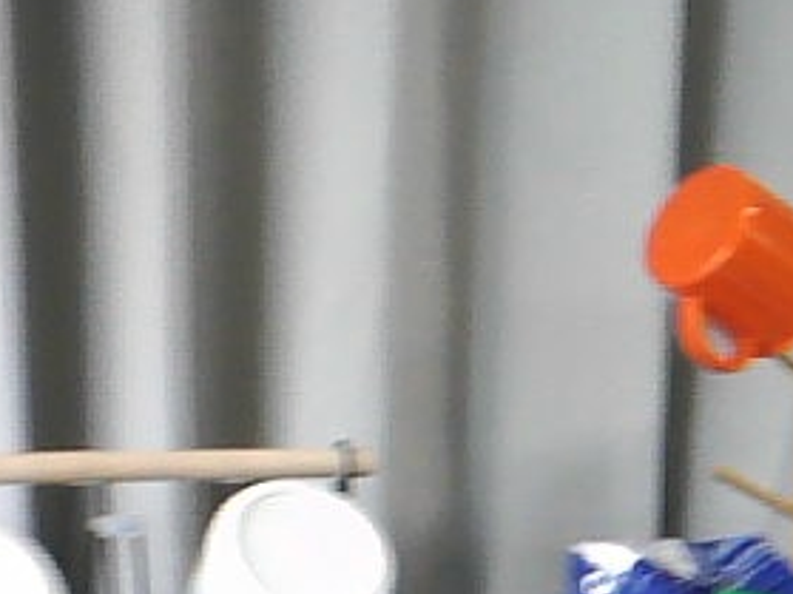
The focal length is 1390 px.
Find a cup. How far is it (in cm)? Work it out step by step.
Pixel: (754, 274)
Edge pixels: (694, 357), (784, 202)
Apparent size = sqrt((784 - 694)^2 + (357 - 202)^2) = 179 px
Actual size ≈ 8.3 cm
Distance from the camera = focal length * actual size / apparent size = 1390 * 8.3 / 179 = 64.5 cm
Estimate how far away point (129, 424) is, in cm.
73.1
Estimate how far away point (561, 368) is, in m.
0.81
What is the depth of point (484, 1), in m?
0.78
